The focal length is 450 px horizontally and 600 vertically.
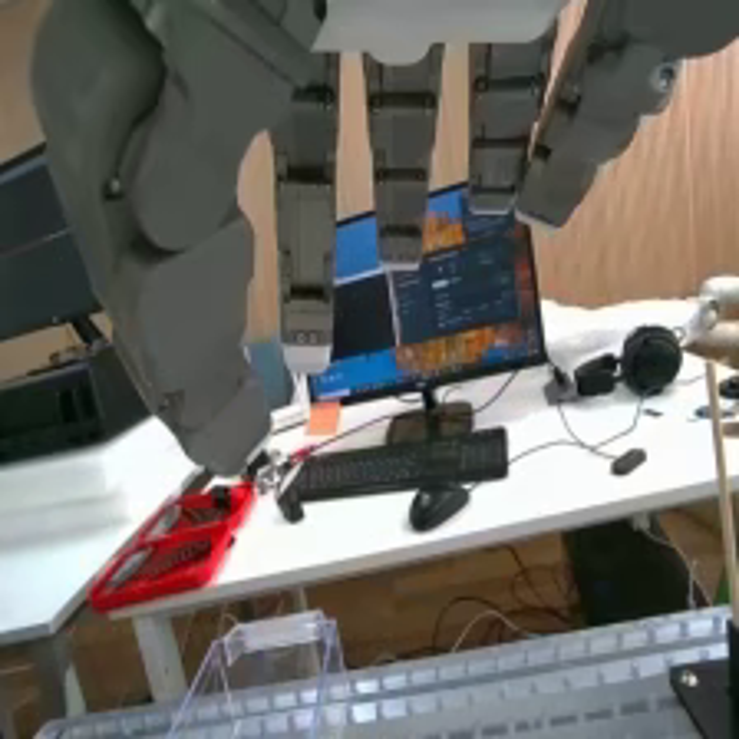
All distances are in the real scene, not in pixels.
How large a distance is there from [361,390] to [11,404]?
82.0 cm

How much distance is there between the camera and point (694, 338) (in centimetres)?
105.0

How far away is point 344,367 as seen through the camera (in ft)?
3.469

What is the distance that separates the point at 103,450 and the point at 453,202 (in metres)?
0.865

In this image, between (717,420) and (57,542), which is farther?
(57,542)

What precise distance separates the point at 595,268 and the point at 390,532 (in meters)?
2.130

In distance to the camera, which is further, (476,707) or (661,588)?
(661,588)

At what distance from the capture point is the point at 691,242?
236.9 centimetres

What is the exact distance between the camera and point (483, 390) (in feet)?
3.828

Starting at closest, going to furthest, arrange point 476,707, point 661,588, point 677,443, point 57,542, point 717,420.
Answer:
1. point 717,420
2. point 476,707
3. point 677,443
4. point 661,588
5. point 57,542

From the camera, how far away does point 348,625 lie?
5.808ft

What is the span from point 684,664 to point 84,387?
1.118m

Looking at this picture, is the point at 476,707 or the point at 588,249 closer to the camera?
the point at 476,707

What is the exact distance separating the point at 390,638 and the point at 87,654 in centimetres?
138.8

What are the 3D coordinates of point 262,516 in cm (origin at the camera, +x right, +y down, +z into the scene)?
(-21.6, 21.5, 86.8)

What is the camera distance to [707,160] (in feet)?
7.570

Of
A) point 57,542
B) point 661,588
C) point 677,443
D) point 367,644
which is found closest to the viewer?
point 677,443

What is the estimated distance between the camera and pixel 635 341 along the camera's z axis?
3.018 ft

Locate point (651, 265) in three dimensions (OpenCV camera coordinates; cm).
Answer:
(147.6, -41.1, 239.1)

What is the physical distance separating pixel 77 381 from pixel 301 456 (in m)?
0.517

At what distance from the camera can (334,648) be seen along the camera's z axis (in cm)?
34.8

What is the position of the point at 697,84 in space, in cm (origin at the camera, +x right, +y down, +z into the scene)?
(162.7, -107.6, 225.7)

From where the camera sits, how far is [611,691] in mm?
326
